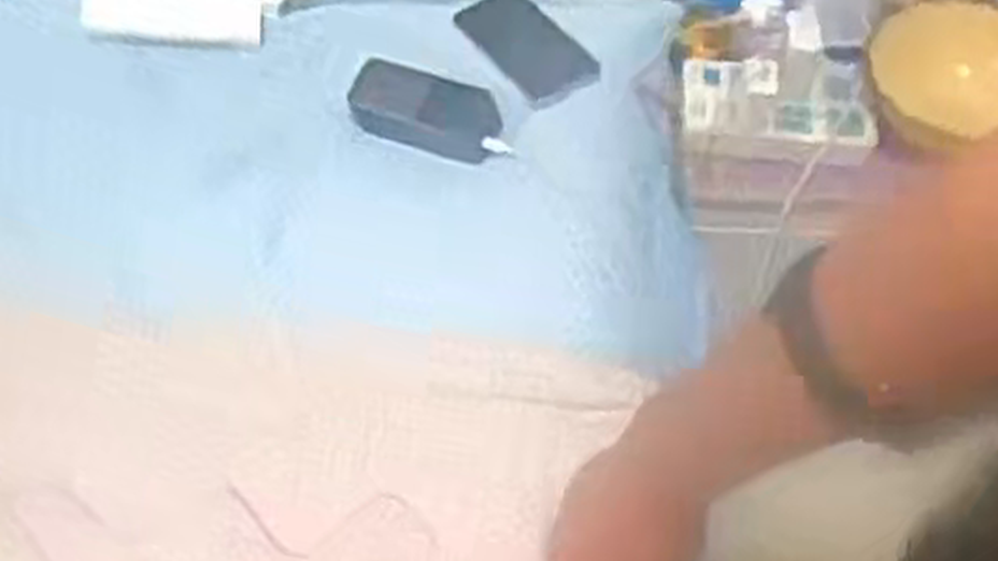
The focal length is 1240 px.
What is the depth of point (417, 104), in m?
1.071
